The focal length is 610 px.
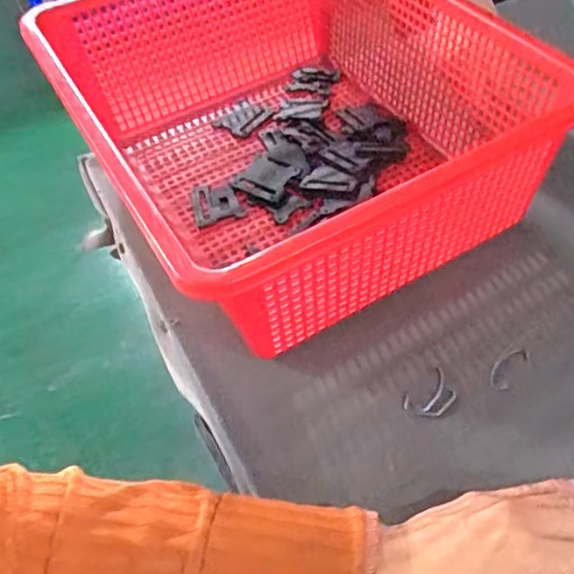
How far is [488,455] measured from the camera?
0.367 meters

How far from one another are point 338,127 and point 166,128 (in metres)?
0.175

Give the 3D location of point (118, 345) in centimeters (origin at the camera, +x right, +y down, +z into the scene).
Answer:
(-34.4, 12.2, 132.2)

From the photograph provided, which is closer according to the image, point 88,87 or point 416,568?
point 416,568

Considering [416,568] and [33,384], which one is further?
[33,384]

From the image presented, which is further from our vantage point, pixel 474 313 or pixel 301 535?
pixel 474 313

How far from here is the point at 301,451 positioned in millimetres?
386

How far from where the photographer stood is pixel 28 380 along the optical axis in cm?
132.2

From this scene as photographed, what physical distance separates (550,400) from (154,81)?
467 millimetres

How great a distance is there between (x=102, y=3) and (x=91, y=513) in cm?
43.0

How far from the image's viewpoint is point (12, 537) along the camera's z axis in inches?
11.56

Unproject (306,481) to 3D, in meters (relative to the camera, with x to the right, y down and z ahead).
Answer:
(0.012, 0.119, 0.375)

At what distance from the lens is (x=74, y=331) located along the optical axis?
1.346 meters

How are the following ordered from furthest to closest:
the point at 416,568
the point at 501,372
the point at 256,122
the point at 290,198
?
1. the point at 256,122
2. the point at 290,198
3. the point at 501,372
4. the point at 416,568

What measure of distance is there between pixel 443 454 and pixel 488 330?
101 mm

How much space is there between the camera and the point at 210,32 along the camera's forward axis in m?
0.628

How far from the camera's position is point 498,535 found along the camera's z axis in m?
0.287

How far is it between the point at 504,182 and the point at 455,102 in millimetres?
148

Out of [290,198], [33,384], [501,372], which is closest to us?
[501,372]

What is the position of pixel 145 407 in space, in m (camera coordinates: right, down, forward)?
(-0.279, 0.242, 1.266)

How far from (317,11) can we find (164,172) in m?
0.240

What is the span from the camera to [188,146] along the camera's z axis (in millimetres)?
607

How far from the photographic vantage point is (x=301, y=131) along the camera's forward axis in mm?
587
